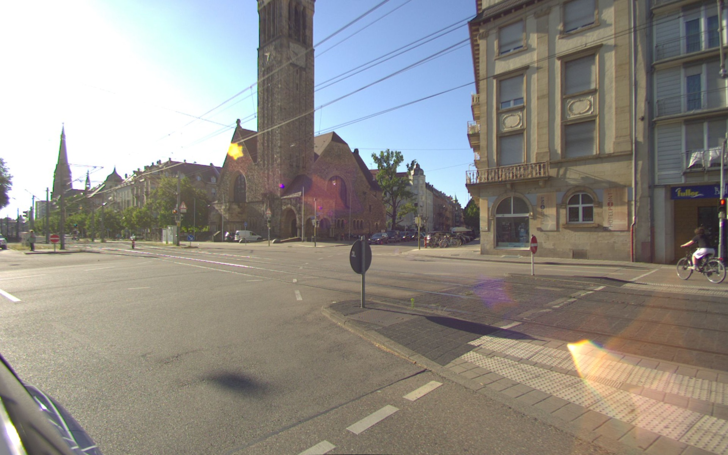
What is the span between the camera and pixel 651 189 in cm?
1928

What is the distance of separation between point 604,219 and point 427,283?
14.7 meters

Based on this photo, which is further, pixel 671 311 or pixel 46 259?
pixel 46 259

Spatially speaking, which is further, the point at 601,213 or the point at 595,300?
the point at 601,213

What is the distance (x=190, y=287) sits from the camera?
34.3 ft

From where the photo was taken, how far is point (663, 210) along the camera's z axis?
18956 millimetres

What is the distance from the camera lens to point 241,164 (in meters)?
69.4

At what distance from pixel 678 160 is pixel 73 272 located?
1078 inches

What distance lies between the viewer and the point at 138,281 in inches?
457

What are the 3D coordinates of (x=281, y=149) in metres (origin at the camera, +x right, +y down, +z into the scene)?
(-12.40, -12.09, 61.38)

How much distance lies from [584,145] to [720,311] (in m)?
16.5

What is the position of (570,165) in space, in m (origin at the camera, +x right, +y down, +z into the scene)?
(12.17, -3.39, 21.67)

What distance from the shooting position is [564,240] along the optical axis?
21.9 meters

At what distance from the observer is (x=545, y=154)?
2261 centimetres

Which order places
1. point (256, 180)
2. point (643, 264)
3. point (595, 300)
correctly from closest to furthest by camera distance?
1. point (595, 300)
2. point (643, 264)
3. point (256, 180)

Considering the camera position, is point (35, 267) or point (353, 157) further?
point (353, 157)

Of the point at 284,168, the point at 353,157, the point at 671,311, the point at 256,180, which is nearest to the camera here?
the point at 671,311

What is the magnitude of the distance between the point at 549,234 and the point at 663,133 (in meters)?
7.27

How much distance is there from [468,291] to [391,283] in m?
2.26

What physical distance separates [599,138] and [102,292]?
2349 cm

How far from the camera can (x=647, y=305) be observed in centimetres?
777

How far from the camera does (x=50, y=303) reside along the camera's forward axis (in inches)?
318

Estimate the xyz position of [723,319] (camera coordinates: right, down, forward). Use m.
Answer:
(6.35, 1.57, 6.57)
